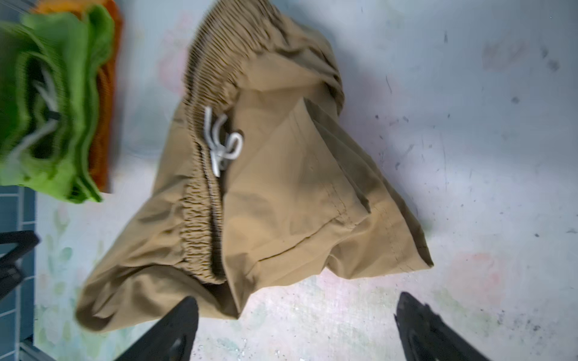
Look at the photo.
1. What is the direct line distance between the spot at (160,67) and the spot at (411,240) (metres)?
0.403 m.
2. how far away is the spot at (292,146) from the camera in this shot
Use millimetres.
159 mm.
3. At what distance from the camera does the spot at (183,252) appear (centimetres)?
21.0 cm.
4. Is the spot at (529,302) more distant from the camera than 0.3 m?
Nope.
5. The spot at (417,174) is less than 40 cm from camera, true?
Yep.
